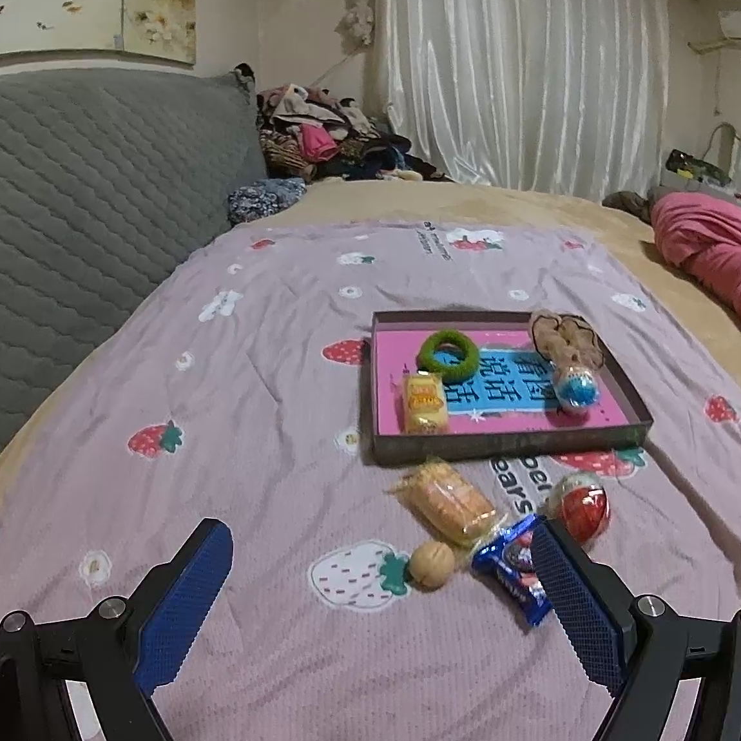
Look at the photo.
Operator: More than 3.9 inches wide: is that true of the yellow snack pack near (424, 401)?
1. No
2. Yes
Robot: 1.
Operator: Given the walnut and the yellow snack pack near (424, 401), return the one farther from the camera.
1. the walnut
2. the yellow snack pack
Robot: 2.
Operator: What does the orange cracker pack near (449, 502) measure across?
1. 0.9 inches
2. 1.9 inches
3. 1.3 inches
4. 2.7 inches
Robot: 2.
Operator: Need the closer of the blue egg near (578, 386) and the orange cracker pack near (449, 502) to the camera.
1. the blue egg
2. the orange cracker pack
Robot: 2.
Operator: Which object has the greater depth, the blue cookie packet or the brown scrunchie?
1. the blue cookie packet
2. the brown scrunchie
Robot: 2.
